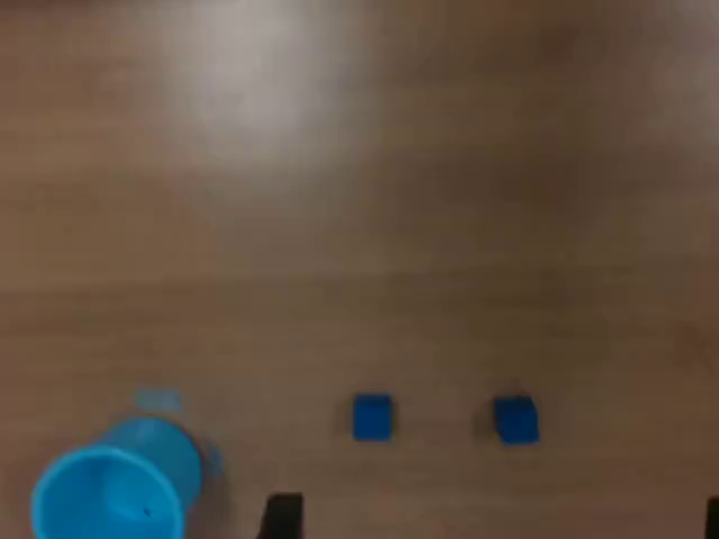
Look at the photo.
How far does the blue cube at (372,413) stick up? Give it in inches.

1 inch.

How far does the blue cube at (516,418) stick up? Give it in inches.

1 inch.

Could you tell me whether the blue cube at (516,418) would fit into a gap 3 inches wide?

Yep.

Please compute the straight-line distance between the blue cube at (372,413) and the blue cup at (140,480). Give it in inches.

7 inches.

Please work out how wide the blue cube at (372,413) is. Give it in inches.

1 inch.

